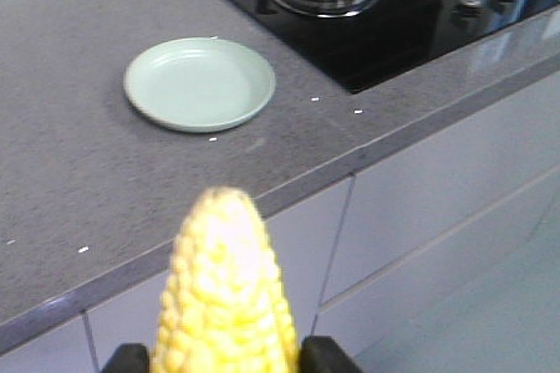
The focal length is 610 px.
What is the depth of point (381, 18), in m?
0.984
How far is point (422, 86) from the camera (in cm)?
87.5
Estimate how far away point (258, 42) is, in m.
0.930
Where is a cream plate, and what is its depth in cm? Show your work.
Pixel: (194, 85)
Opposite edges: (125, 85), (274, 85)
Apparent size = 274 - 125 = 149 px
Actual size: about 19.7 cm
Distance from the camera = focal length * actual size / apparent size = 610 * 19.7 / 149 = 80.7 cm
